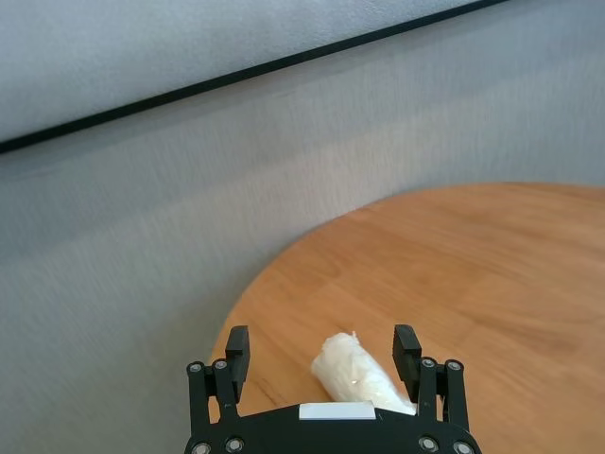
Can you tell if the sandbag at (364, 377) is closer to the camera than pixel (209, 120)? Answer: yes
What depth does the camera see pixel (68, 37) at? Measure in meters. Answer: 0.357 meters
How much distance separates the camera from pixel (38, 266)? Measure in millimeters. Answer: 452 millimeters
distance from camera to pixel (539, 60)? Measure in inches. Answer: 24.4 inches
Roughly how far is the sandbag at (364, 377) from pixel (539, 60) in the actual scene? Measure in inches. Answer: 25.0 inches
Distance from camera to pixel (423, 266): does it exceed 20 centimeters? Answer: yes
